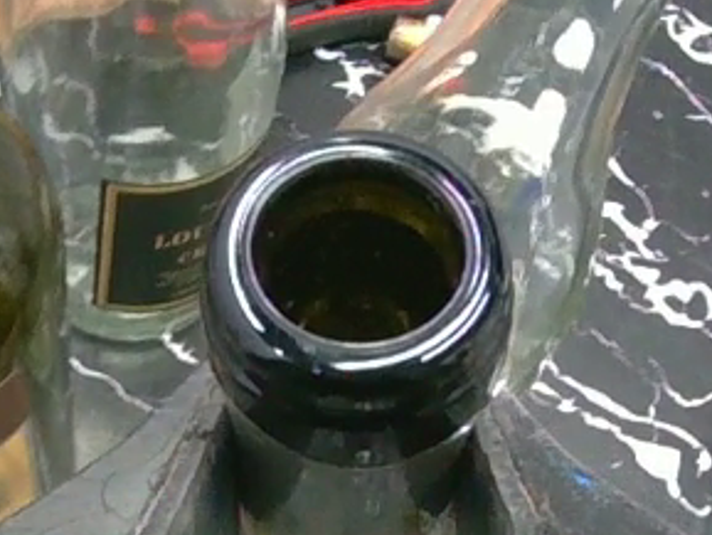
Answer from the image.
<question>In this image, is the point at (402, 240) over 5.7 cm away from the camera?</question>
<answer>yes</answer>
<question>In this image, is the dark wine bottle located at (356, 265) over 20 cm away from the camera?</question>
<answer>no</answer>
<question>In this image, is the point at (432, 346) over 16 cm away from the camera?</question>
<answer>no</answer>
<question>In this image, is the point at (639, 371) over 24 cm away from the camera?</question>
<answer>yes</answer>
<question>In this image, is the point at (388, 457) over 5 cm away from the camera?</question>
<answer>yes</answer>
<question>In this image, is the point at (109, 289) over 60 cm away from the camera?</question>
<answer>no</answer>
